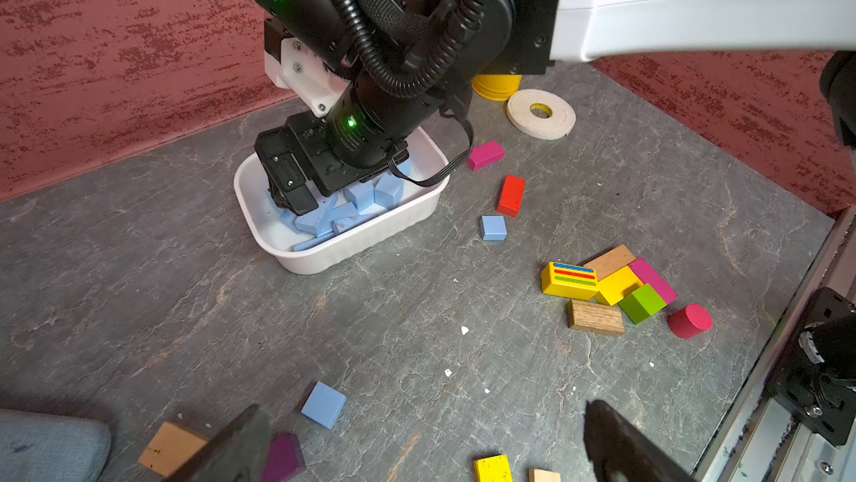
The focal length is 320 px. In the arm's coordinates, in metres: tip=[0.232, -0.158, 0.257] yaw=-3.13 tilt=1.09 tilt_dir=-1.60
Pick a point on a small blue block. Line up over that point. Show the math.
Small blue block: pixel (327, 400)
Where the gripper would land: (406, 460)
Gap right in the image ≈ -0.078 m
Gap up in the image ≈ 0.044 m
Image right, in the arm's axes = (cos(yaw), sin(yaw)) = (cos(-3.13), sin(-3.13)) = (-1.000, -0.012)
Image up, in the arm's axes = (-sin(yaw), cos(yaw)) = (0.012, -1.000)
Move = gap right × image right + gap up × image up = -0.078 × (-1.000, -0.012) + 0.044 × (0.012, -1.000) = (0.079, -0.043) m
New position = tip + move = (0.232, -0.158) + (0.079, -0.043) = (0.311, -0.201) m
Distance to move = √(0.079² + (-0.043)²) = 0.090 m
Lined up before the move (within 0.02 m)? 0.090 ≥ 0.02, so no
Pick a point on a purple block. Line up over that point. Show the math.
Purple block: pixel (285, 463)
Where the gripper would land: (406, 460)
Gap right in the image ≈ -0.101 m
Gap up in the image ≈ -0.003 m
Image right, in the arm's axes = (cos(yaw), sin(yaw)) = (cos(-3.13), sin(-3.13)) = (-1.000, -0.012)
Image up, in the arm's axes = (-sin(yaw), cos(yaw)) = (0.012, -1.000)
Move = gap right × image right + gap up × image up = -0.101 × (-1.000, -0.012) + (-0.003) × (0.012, -1.000) = (0.101, 0.004) m
New position = tip + move = (0.232, -0.158) + (0.101, 0.004) = (0.333, -0.154) m
Distance to move = √(0.101² + 0.004²) = 0.101 m
Lined up before the move (within 0.02 m)? 0.101 ≥ 0.02, so no
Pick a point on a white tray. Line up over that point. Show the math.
White tray: pixel (355, 240)
Where the gripper would land: (406, 460)
Gap right in the image ≈ -0.066 m
Gap up in the image ≈ 0.194 m
Image right, in the arm's axes = (cos(yaw), sin(yaw)) = (cos(-3.13), sin(-3.13)) = (-1.000, -0.012)
Image up, in the arm's axes = (-sin(yaw), cos(yaw)) = (0.012, -1.000)
Move = gap right × image right + gap up × image up = -0.066 × (-1.000, -0.012) + 0.194 × (0.012, -1.000) = (0.068, -0.193) m
New position = tip + move = (0.232, -0.158) + (0.068, -0.193) = (0.300, -0.351) m
Distance to move = √(0.068² + (-0.193)²) = 0.205 m
Lined up before the move (within 0.02 m)? 0.205 ≥ 0.02, so no
